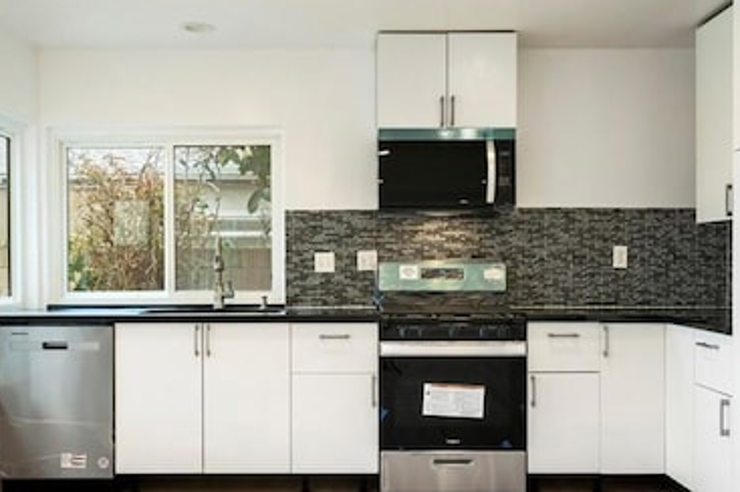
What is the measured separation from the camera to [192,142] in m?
4.36

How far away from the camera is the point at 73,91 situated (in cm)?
426

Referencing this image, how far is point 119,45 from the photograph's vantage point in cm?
418

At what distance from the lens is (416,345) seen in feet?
11.8

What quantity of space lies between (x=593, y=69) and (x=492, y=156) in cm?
96

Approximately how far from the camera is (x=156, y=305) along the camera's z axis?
168 inches

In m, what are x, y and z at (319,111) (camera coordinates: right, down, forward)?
(-0.29, -0.77, 4.26)

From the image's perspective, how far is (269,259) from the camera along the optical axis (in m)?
4.34

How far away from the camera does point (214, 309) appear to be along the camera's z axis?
4130mm

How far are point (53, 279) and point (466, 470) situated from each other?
258cm

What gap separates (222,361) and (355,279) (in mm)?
956

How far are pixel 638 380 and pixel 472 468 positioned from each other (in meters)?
0.94

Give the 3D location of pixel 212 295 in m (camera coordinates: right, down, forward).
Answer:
(-0.91, 0.29, 4.27)

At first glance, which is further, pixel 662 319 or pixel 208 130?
pixel 208 130

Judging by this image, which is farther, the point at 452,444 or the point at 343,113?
the point at 343,113

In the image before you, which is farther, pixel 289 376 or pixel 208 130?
pixel 208 130

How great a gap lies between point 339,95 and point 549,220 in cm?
140

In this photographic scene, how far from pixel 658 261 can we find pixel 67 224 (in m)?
3.44

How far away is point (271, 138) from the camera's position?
4.34m

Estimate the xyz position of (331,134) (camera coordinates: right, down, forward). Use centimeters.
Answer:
(-22, -64, 426)

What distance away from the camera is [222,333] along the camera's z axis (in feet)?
12.0
